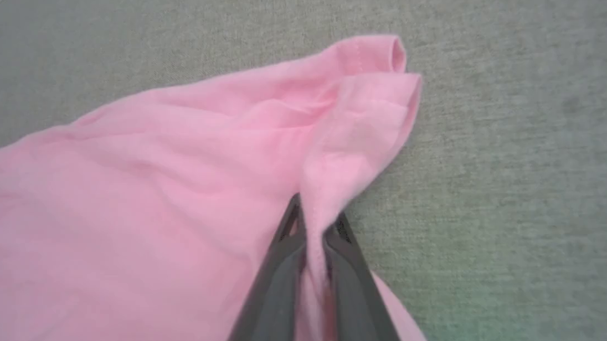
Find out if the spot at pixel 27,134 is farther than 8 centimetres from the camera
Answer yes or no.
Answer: yes
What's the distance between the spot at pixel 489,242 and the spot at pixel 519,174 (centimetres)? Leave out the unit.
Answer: 2.4
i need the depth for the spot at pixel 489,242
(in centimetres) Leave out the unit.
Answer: 8.3
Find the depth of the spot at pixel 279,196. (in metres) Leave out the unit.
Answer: 0.104
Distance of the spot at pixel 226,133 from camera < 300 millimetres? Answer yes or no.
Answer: yes
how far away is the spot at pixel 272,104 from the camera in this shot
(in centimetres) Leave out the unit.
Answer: 11.2
